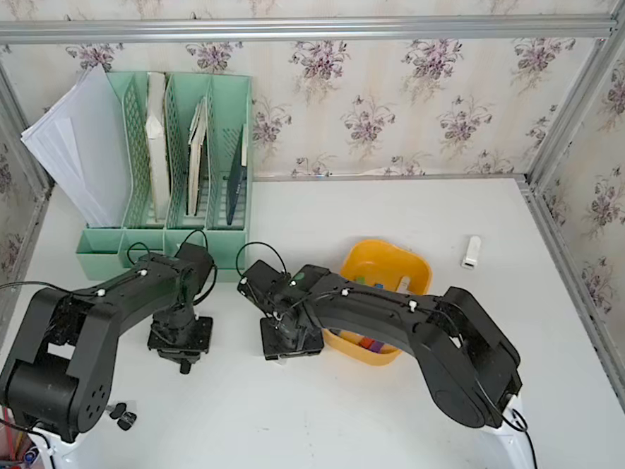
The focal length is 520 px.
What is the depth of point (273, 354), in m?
0.847
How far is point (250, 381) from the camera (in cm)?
93.0
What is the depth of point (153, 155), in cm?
98.1
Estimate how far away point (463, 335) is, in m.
0.600
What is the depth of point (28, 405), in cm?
50.1
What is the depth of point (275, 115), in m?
1.149
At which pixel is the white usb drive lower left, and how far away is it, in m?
(183, 422), 1.026 m
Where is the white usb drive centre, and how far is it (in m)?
(265, 372), 0.924 m
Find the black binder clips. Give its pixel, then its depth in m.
(126, 422), 0.858 m
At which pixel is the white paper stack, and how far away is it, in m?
(84, 142), 0.965 m
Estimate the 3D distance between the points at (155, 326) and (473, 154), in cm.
84.6
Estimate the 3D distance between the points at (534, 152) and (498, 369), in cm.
84.5
